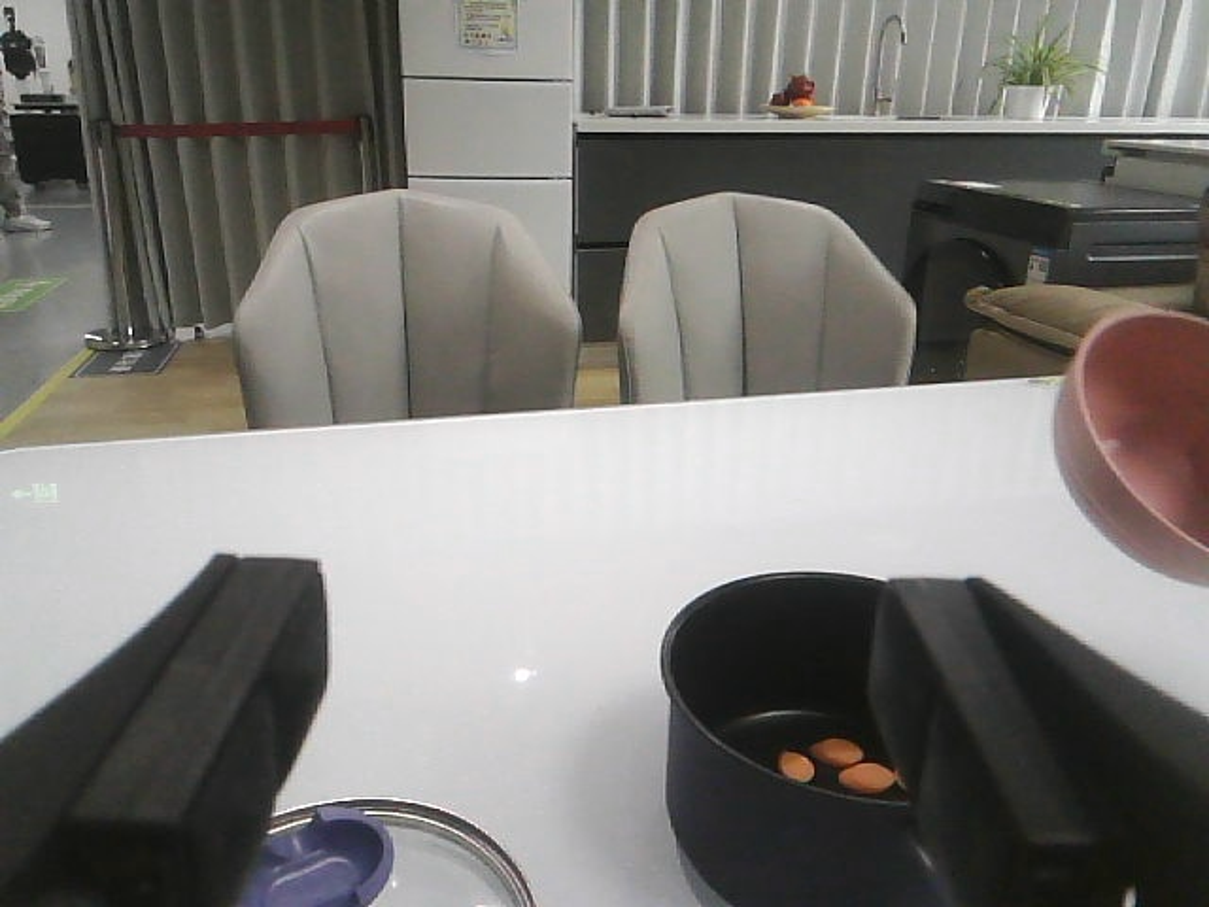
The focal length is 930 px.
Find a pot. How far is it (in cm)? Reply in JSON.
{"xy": [766, 656], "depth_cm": 50.8}
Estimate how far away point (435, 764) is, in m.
0.479
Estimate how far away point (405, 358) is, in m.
1.319
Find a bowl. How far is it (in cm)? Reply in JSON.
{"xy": [1130, 414], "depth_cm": 46.1}
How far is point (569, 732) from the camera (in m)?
0.502
